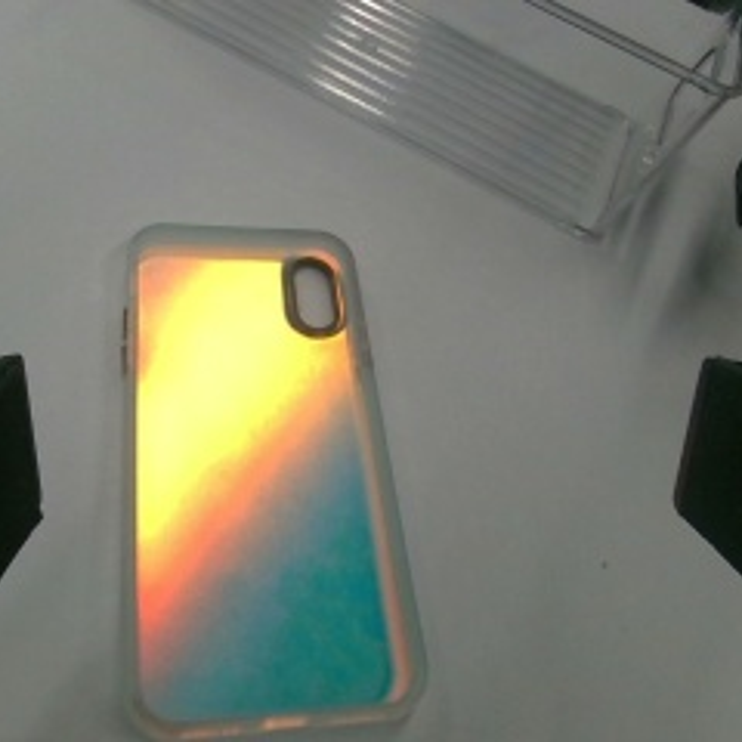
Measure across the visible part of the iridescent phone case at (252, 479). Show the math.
True size ≈ 7.3 cm
Endpoints: (130, 483), (386, 475)
Apparent size = √((386 - 130)² + (483 - 475)²) = 256 px
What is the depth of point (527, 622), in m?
0.184
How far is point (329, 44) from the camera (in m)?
0.293
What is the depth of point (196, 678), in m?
0.161
